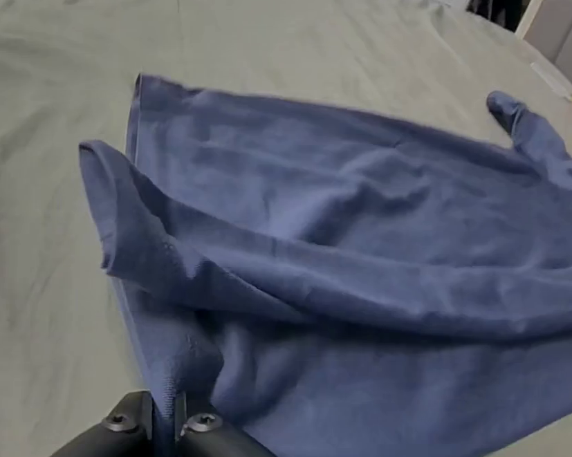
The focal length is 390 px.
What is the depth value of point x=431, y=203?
32.4 cm
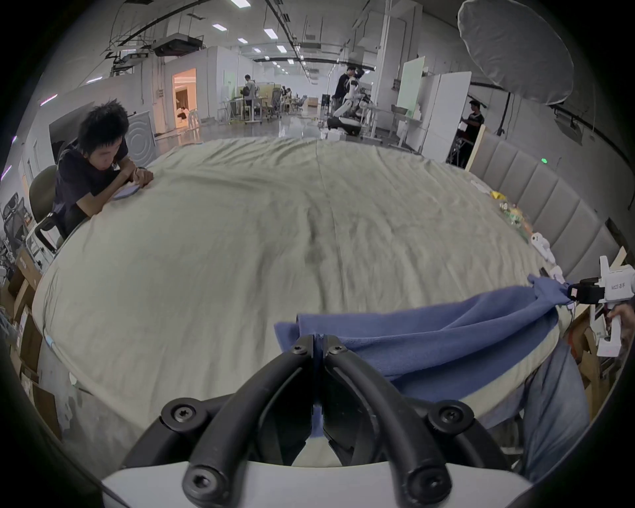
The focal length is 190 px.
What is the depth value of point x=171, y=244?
26.6 cm
